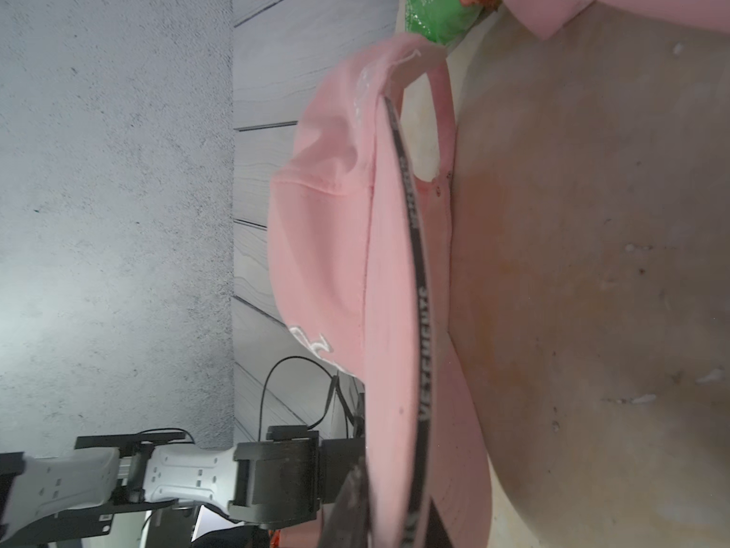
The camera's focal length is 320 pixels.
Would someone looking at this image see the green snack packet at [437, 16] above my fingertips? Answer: Yes.
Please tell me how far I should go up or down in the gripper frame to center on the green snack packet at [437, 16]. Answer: It's 14.7 cm up.
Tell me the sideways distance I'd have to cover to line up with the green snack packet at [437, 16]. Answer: Roughly 3.2 cm right.
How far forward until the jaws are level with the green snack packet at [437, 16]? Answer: Roughly 20.1 cm ahead of the tips.
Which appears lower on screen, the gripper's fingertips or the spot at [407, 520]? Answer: The spot at [407, 520] is lower in the picture.
